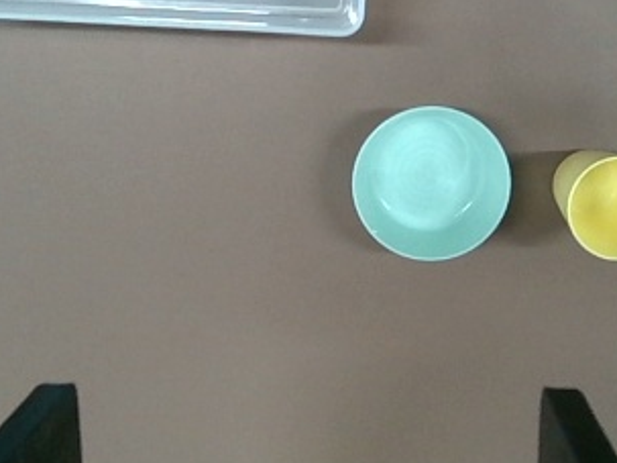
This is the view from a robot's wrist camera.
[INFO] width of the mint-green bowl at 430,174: 123 mm.
